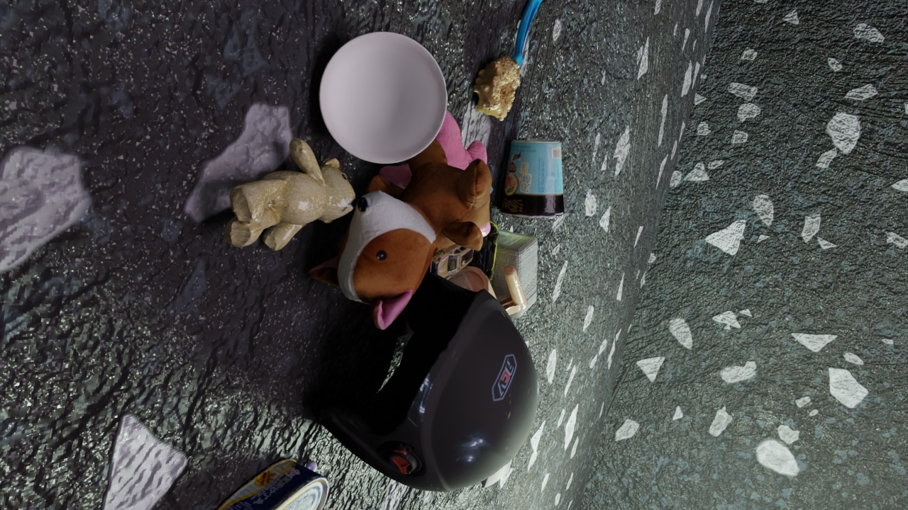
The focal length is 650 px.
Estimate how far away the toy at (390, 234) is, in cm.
65.6
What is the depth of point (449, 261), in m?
0.901
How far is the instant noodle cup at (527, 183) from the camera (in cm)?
104.8
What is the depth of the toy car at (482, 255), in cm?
99.7
